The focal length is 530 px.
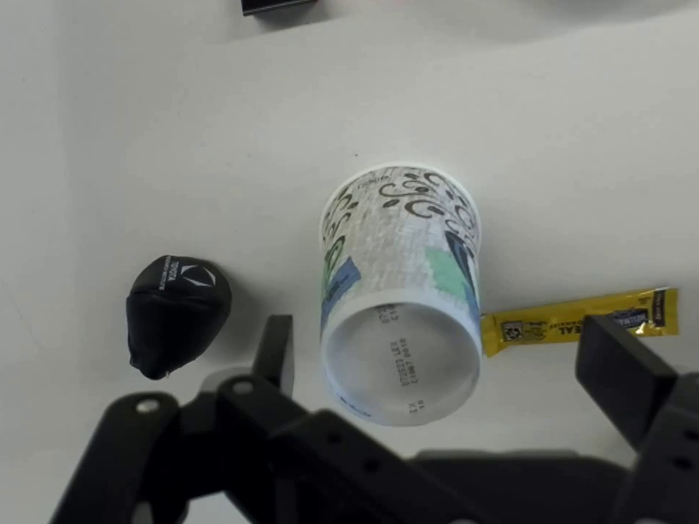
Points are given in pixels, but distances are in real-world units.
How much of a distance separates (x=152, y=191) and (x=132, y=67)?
0.066 metres

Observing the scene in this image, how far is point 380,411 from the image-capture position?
209 millimetres

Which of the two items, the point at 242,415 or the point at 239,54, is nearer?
the point at 242,415

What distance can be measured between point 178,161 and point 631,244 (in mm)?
248

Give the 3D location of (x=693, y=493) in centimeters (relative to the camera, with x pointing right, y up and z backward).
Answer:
(5.0, -3.4, -7.8)

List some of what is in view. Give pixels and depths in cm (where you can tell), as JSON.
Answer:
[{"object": "yellow packet", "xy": [579, 320]}, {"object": "black pouch", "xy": [178, 313], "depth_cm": 27.1}]

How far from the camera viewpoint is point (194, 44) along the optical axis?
0.258 metres

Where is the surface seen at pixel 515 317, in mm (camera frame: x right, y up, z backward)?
(96, -33, -313)

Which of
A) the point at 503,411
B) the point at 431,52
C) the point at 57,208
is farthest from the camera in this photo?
the point at 503,411

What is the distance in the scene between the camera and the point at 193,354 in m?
0.288

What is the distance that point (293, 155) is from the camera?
28.0 cm

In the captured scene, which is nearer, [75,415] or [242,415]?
[242,415]

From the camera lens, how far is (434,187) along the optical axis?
10.35 inches

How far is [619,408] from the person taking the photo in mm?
138

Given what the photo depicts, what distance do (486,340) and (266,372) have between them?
220 mm

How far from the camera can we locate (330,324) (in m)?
0.197

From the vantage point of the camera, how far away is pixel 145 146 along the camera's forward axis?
0.284 meters

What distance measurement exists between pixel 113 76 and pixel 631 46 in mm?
247
